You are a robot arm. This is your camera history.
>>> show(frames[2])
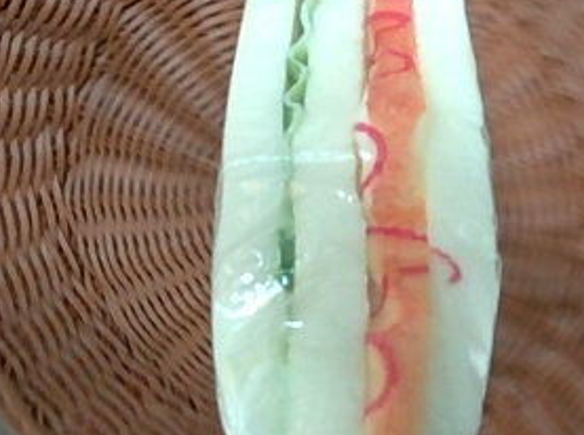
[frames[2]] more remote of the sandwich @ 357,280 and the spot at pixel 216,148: the spot at pixel 216,148
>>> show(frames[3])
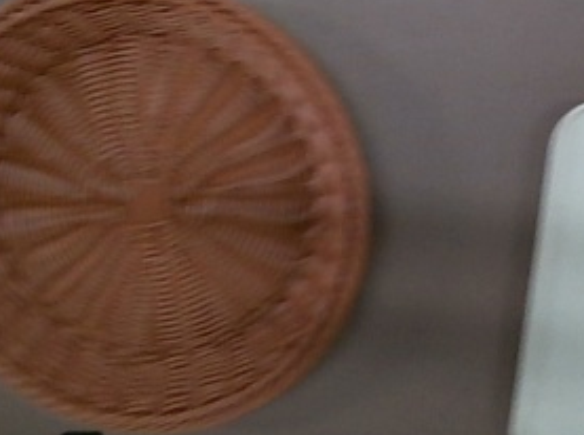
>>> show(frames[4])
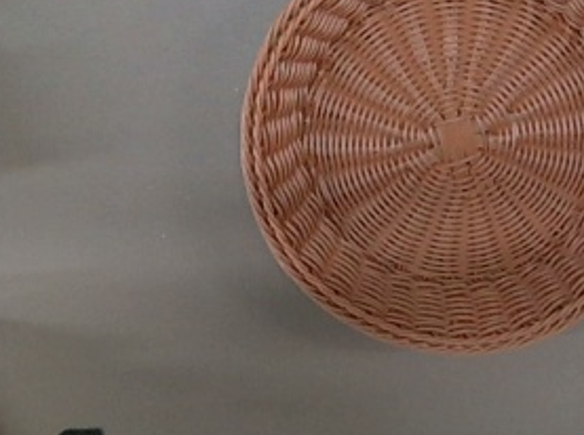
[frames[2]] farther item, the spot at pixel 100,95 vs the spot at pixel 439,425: the spot at pixel 100,95
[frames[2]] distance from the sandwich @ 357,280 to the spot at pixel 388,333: 1.0 centimetres
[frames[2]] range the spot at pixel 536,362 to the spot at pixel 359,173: 21.9 centimetres
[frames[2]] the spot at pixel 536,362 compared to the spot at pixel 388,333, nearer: the spot at pixel 388,333
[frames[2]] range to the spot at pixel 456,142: 14.2 centimetres
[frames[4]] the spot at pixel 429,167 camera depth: 58.2 centimetres
